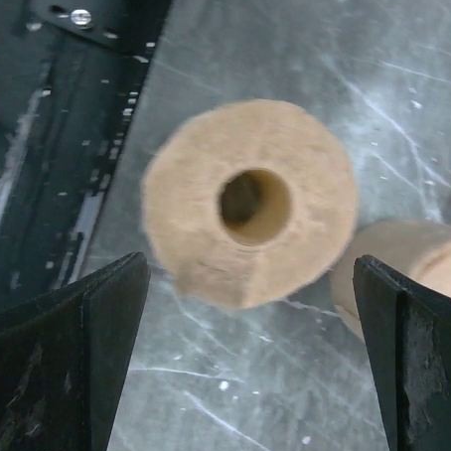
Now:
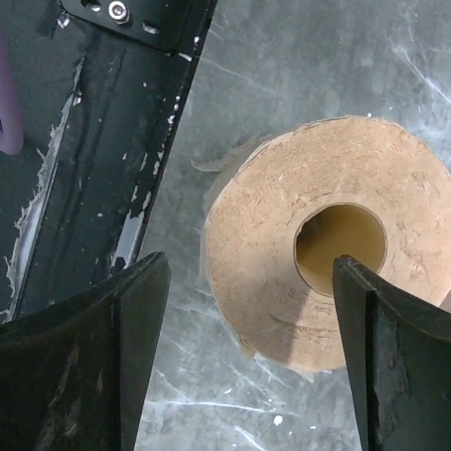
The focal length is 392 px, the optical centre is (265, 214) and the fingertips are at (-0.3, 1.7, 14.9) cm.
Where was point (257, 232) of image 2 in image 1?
[187, 190]
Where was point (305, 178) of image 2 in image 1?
[225, 147]
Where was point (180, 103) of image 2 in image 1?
[137, 98]
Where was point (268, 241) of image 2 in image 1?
[195, 198]
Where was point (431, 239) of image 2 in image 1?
[329, 200]
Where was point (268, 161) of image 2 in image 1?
[195, 133]
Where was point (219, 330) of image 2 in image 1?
[169, 300]
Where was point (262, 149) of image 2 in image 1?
[190, 123]
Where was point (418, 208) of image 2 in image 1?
[317, 174]
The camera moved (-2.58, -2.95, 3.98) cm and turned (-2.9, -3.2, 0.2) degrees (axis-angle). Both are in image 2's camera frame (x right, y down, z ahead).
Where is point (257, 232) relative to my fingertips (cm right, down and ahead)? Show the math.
Match in image 1: (187, 190)
Lens distortion: small
Corrected for the turn = (187, 190) rotated by (2.9, 3.2, -0.2) degrees = (209, 171)
Parallax in y = 171 - 232 = -61 px
Pixels from centre = 171 - 214 = -43 px
Depth = (focal length * move down - pixels from centre * move ahead) / parallax = (392 * (-2.95) - (-43) * 3.98) / (-61) = (-1156.4 - (-171.14)) / (-61) = -985.26 / (-61) = 16.2 cm
Right of the camera = (x - centre x) * depth / focal length = (257 - 265) * 16.2 / 392 = -0.3 cm
Down from the camera = (y - centre y) * depth / focal length = (232 - 214) * 16.2 / 392 = 0.7 cm
Offset = (right, down, depth) - fingertips = (-0.3, 0.7, 16.2) - (-0.3, 1.7, 14.9) = (0.0, -1.0, 1.3) cm
Would closing now pinch that exact spot? no
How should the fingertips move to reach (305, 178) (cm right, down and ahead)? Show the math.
Match in image 1: (225, 147)
Lens distortion: small
Corrected for the turn = (225, 147) rotated by (2.9, 3.2, -0.2) degrees = (246, 127)
Parallax in x = 246 - 305 = -59 px
Pixels from centre = 246 - 265 = -19 px
Depth = (focal length * move right - pixels from centre * move ahead) / parallax = (392 * (-2.58) - (-19) * 3.98) / (-59) = (-1011.36 - (-75.62)) / (-59) = -935.74 / (-59) = 15.9 cm
Right of the camera = (x - centre x) * depth / focal length = (305 - 265) * 15.9 / 392 = 1.6 cm
Down from the camera = (y - centre y) * depth / focal length = (178 - 214) * 15.9 / 392 = -1.5 cm
Offset = (right, down, depth) - fingertips = (1.6, -1.5, 15.9) - (-0.3, 1.7, 14.9) = (1.9, -3.2, 1.0) cm
Would closing now pinch that exact spot? no
